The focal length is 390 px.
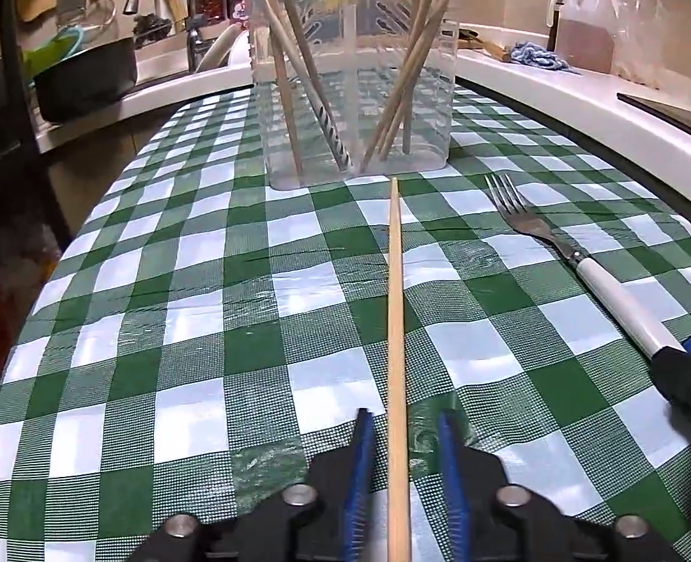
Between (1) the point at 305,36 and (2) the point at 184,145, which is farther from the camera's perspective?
(2) the point at 184,145

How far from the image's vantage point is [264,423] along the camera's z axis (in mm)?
132

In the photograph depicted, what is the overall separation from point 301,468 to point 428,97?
0.256 metres

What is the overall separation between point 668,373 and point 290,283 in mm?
175

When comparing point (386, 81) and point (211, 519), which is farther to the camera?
point (386, 81)

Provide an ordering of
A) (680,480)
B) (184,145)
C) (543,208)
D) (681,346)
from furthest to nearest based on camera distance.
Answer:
(184,145), (543,208), (681,346), (680,480)

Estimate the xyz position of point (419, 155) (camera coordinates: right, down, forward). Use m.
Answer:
(0.054, -0.097, 0.288)

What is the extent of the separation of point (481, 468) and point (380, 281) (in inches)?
4.41

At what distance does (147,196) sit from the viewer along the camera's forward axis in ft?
1.020

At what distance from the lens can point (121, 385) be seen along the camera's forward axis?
0.150m

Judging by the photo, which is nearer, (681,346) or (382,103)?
(681,346)

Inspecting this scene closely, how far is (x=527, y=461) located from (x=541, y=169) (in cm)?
26.5

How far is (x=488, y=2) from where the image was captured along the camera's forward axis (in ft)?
2.489

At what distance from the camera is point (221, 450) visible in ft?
0.409

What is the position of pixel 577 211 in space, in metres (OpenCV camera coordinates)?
(0.155, -0.051, 0.233)

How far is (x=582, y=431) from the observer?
114 millimetres

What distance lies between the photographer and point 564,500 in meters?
0.094

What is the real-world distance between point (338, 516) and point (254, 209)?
22.0 centimetres

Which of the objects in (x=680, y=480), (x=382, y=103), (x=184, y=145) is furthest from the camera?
(x=184, y=145)

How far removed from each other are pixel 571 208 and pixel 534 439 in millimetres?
186

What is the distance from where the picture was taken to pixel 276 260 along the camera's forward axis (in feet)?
0.686

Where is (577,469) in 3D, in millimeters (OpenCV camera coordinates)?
(75, 62, 102)

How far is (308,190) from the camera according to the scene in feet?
0.905
